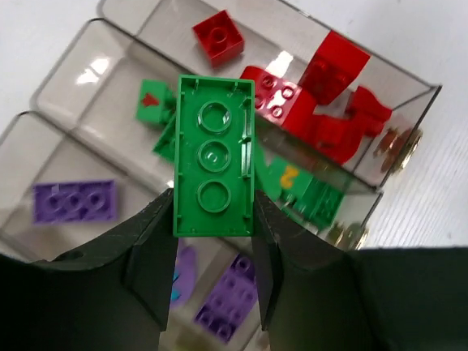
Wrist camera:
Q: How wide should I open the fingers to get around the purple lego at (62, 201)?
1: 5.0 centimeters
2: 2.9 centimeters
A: 2: 2.9 centimeters
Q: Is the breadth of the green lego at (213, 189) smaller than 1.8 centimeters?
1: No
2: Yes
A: 1: No
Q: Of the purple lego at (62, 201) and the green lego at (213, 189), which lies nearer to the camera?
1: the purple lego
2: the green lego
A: 2: the green lego
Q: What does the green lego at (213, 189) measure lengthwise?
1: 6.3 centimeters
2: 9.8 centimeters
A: 1: 6.3 centimeters
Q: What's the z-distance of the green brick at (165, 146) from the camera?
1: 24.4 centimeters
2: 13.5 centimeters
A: 1: 24.4 centimeters
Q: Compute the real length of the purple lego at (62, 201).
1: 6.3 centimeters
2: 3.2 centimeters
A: 1: 6.3 centimeters
